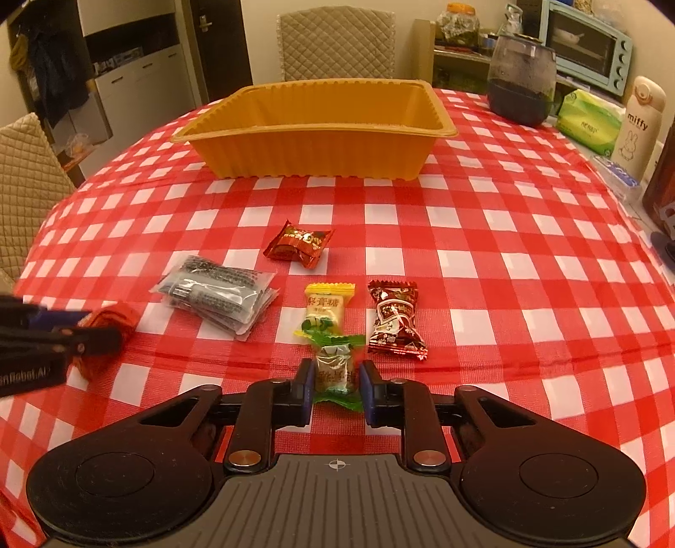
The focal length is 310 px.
more remote of pixel [166, 220] and pixel [545, 300]: Pixel [166, 220]
camera depth of pixel [573, 223]: 25.0 centimetres
pixel [155, 108]/pixel [380, 175] farther from lens: Pixel [155, 108]
farther of pixel [428, 205] and pixel [167, 412]: Pixel [428, 205]
